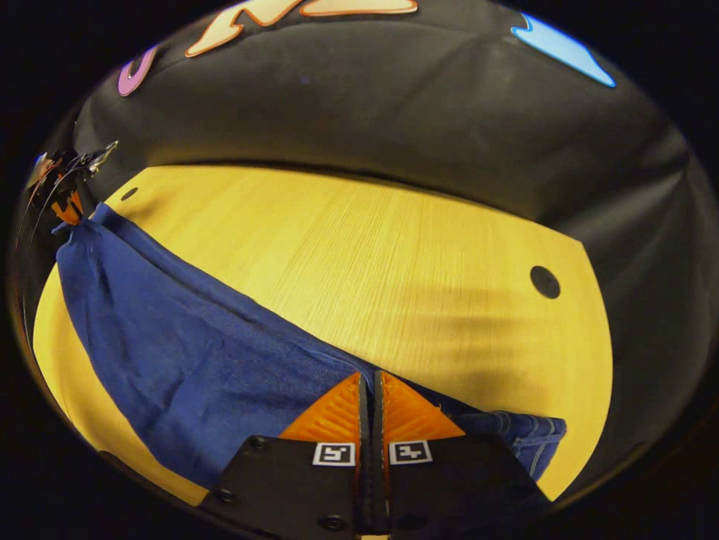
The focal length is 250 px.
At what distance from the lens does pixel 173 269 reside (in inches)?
8.43

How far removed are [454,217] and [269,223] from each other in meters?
0.25

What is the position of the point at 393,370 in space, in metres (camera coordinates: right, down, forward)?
(0.027, 0.093, 0.180)

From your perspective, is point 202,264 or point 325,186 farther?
point 325,186

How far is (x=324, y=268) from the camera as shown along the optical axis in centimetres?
24.6

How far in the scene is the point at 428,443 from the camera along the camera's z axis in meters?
0.06

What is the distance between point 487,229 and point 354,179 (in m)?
0.22

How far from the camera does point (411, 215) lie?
1.026ft

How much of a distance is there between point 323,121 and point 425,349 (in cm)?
34.9

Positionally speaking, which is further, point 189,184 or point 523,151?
point 189,184

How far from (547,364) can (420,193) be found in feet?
1.06

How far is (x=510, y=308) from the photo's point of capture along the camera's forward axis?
22.8 cm

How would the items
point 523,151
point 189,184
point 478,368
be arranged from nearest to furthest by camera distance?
point 478,368
point 523,151
point 189,184

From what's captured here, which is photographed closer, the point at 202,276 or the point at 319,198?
the point at 202,276

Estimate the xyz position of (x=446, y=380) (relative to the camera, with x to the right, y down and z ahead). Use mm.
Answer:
(74, 108, 177)

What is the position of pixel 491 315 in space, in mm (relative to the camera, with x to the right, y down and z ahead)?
(139, 54, 222)

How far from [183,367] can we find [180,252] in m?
0.16

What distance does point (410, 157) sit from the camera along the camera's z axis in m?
0.30

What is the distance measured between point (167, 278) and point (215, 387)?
0.490ft

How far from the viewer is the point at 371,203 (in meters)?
0.32

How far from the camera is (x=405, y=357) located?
19.0cm

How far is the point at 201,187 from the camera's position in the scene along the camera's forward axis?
1.056ft

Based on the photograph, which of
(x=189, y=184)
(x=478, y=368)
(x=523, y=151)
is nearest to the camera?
(x=478, y=368)
